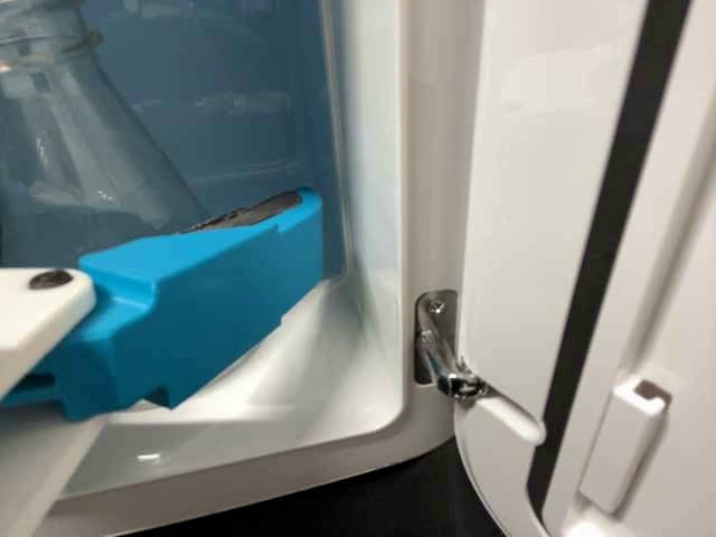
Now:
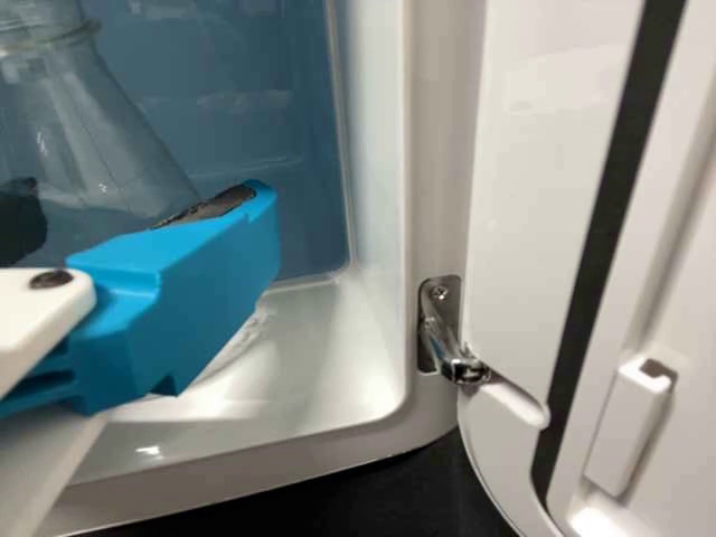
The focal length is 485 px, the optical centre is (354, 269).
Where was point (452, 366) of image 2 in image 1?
[449, 381]
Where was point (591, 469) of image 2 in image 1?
[586, 486]
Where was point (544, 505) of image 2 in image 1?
[540, 519]
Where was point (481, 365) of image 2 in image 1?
[478, 380]
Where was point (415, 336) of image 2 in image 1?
[412, 348]
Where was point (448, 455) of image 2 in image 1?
[444, 465]
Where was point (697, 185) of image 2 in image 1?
[690, 212]
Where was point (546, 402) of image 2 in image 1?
[542, 418]
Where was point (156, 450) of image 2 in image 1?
[157, 459]
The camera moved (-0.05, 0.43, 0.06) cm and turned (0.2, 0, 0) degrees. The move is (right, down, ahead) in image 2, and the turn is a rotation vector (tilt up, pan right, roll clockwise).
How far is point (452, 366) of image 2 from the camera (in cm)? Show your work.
Same point in image 1: (449, 381)
Lens distortion: small
With the camera's turn undone = (449, 381) rotated by (-0.2, 0, 0) degrees = (449, 383)
Disparity in y = 383 − 366 = 17 px
Pixels from centre = 383 − 269 = 114 px
Depth = (focal length × move down − pixels from centre × move ahead) / disparity = (485 × 0.43 − 114 × 0.06) / 17 = (208.55 − 6.84) / 17 = 201.71 / 17 = 11.9 cm
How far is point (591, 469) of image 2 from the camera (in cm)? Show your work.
Same point in image 1: (586, 486)
Lens distortion: small
With the camera's turn undone = (586, 486) rotated by (-0.2, 0, 0) degrees = (586, 488)
Disparity in y = 488 − 469 = 19 px
Pixels from centre = 488 − 269 = 219 px
Depth = (focal length × move down − pixels from centre × move ahead) / disparity = (485 × 0.43 − 219 × 0.06) / 19 = (208.55 − 13.14) / 19 = 195.41 / 19 = 10.3 cm
